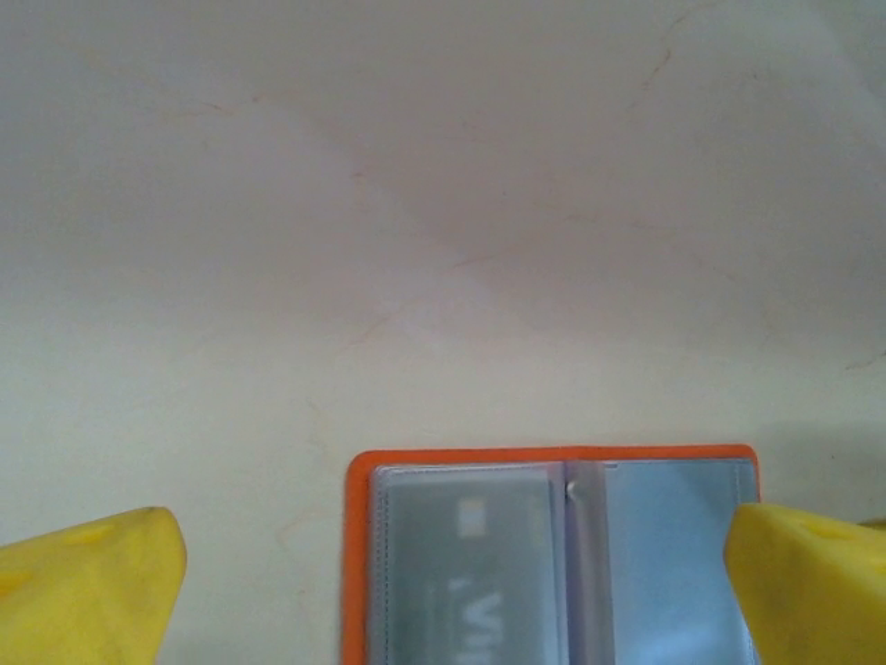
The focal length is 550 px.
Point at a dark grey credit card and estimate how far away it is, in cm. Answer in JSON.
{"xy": [465, 567], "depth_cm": 17.0}
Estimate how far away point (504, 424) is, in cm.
18.2
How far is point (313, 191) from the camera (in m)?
0.180
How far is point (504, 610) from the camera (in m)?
0.169
